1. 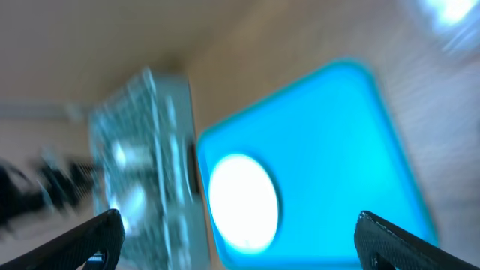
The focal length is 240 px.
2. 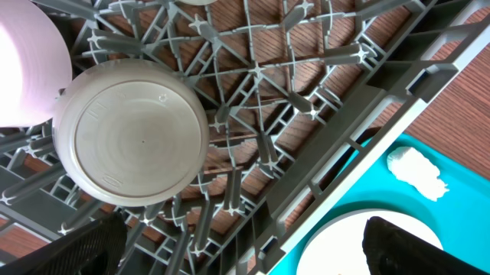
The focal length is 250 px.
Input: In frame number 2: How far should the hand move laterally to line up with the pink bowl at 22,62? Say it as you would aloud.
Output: left seventeen centimetres
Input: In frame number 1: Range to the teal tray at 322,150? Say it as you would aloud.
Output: forty centimetres
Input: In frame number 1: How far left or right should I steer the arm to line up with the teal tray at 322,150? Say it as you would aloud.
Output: right fourteen centimetres
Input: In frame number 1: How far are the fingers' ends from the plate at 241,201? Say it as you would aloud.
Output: forty-three centimetres
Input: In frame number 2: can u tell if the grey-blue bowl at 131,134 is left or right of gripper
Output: left
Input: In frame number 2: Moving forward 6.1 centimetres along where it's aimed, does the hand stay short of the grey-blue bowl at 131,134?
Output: yes
